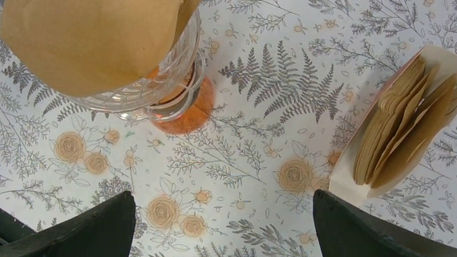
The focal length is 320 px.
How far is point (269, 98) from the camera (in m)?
0.398
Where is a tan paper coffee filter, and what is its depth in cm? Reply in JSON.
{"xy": [90, 26], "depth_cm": 15.8}
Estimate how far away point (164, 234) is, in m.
0.393
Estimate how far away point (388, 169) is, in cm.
34.3
